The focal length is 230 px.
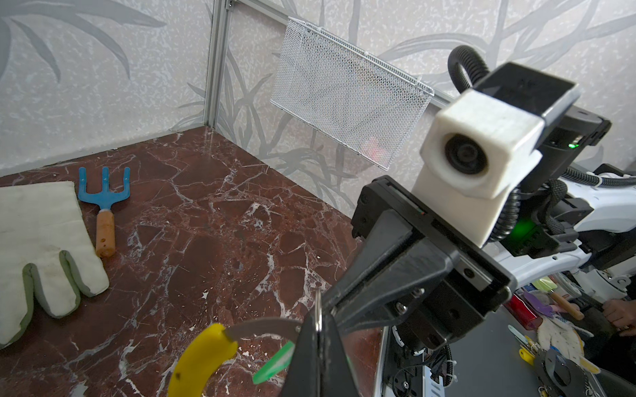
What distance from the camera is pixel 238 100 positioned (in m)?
0.751

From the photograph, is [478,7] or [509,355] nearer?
[478,7]

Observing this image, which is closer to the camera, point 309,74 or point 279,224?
point 279,224

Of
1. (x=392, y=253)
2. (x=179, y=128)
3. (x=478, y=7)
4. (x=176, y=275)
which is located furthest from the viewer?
(x=179, y=128)

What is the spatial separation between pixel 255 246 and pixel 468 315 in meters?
0.417

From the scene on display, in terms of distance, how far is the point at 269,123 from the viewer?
74.2 cm

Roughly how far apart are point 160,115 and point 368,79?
1.899ft

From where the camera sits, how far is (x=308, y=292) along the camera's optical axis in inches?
17.95

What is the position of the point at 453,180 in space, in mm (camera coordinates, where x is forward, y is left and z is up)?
(110, -65, 8)

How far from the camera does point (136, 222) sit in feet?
1.395

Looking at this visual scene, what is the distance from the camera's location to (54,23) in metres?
0.395

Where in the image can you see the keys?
(275, 362)

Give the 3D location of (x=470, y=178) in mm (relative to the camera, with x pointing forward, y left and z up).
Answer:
(103, -69, 8)

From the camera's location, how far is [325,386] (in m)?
0.061

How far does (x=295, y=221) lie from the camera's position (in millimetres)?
592

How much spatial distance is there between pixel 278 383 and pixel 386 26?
27.13 inches

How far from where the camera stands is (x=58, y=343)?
0.916 feet

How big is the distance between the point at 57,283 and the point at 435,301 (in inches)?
17.87
